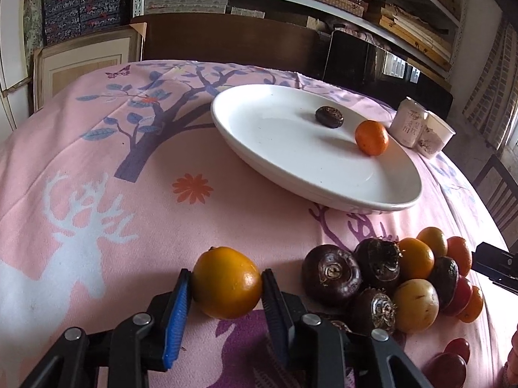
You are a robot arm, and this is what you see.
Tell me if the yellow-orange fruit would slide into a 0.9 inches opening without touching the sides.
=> No.
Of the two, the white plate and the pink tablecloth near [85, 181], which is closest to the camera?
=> white plate
